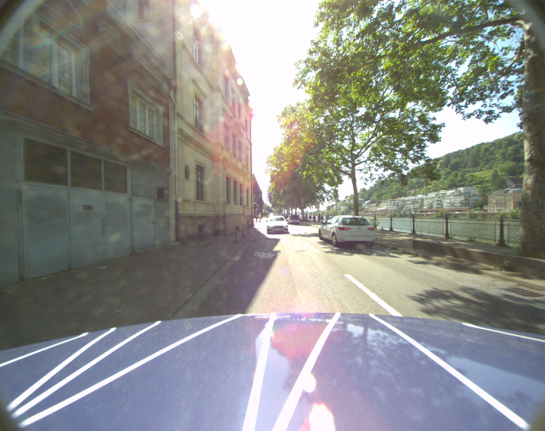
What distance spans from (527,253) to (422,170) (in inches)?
540

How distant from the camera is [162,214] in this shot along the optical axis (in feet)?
28.5

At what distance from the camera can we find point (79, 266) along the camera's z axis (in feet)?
17.8

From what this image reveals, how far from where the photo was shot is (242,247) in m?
9.95

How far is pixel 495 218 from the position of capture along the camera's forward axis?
8438 millimetres

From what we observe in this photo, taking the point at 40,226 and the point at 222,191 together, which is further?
the point at 222,191

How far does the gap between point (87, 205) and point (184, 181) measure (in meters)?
4.58

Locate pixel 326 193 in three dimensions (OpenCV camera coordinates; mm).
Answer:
(12147, -5613, 44223)

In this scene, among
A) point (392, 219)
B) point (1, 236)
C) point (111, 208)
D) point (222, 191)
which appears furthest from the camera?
point (392, 219)

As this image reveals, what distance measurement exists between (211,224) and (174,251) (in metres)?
4.37

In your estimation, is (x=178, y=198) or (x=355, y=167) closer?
(x=178, y=198)

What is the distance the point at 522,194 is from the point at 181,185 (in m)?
12.4

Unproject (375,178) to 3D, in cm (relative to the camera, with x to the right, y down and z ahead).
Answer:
(1001, -381, 1881)

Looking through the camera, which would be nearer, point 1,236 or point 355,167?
point 1,236

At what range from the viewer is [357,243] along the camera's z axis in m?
7.41

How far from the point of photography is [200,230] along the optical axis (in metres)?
11.9

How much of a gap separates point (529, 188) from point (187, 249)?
12.0 meters

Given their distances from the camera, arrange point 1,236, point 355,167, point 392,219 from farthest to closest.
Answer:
point 355,167, point 392,219, point 1,236

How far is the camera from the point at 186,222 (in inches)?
395

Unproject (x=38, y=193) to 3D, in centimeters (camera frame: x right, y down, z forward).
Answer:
(-562, -59, 458)

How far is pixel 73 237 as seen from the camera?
17.3 feet

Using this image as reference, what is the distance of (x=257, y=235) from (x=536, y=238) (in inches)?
541

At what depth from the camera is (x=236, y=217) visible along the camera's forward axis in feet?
52.5
